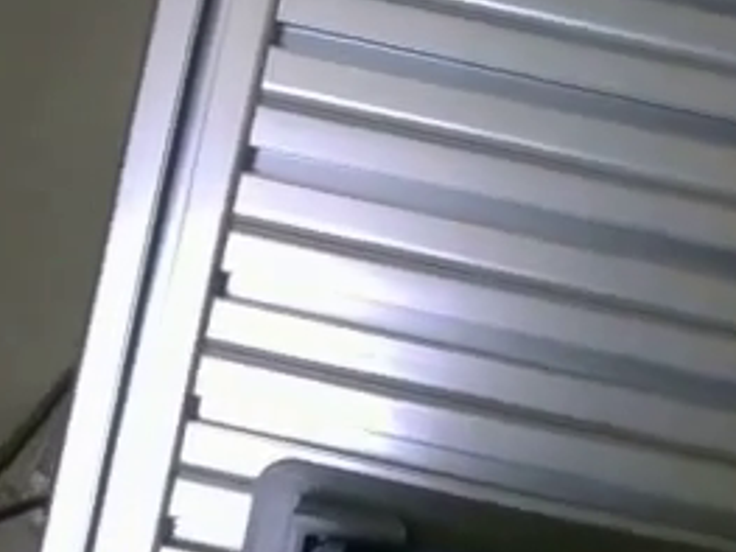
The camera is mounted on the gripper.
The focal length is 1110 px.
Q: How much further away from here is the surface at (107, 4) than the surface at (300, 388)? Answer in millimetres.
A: 840 mm.
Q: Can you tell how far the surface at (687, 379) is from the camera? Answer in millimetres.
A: 347 mm.
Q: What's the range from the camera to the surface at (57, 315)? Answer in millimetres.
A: 1147 mm.
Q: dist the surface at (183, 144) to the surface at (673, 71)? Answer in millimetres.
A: 156 mm.
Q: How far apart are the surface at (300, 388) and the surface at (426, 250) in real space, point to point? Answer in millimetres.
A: 59 mm.
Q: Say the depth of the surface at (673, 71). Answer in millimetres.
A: 358 mm.
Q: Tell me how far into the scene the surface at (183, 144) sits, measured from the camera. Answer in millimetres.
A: 360 mm.
